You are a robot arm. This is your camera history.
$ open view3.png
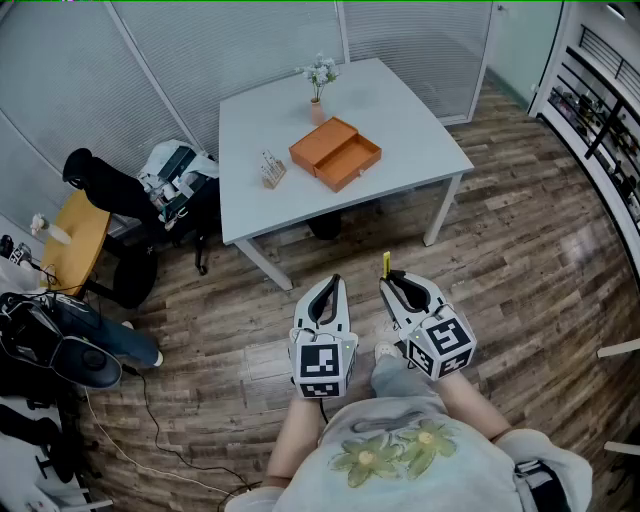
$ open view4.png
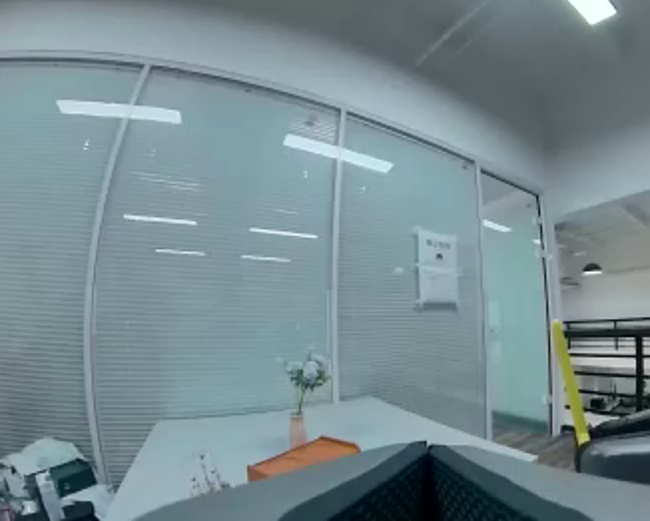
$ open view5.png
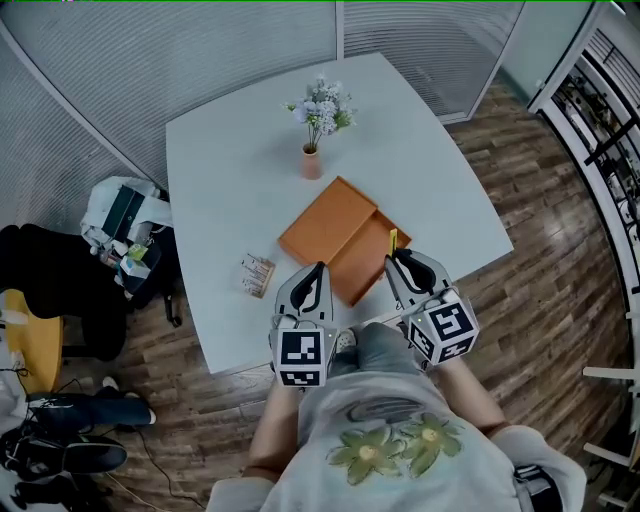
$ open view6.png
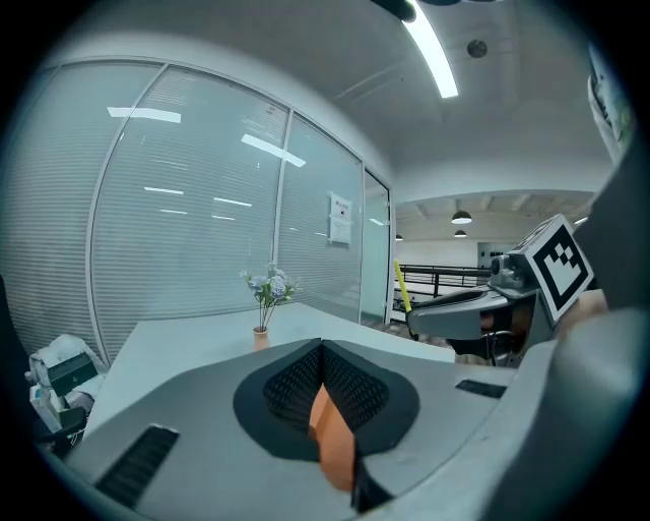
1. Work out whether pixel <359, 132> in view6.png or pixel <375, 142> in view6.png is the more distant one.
Pixel <375, 142> in view6.png is further away.
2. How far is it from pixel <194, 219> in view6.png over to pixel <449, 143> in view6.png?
Just about 11.8 feet.
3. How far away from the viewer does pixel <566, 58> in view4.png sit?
Pixel <566, 58> in view4.png sits about 6.8 feet away.
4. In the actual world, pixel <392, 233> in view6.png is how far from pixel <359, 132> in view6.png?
Approximately 5.6 feet.
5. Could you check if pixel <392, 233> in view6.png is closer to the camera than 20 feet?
yes
